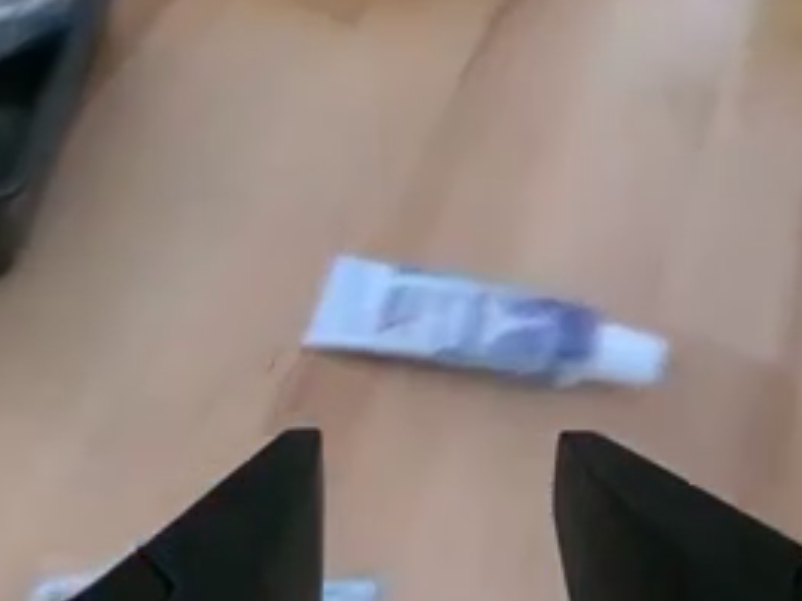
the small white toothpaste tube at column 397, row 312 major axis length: 0.101 m.
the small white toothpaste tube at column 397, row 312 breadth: 0.025 m.
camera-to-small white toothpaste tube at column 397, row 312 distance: 0.289 m.
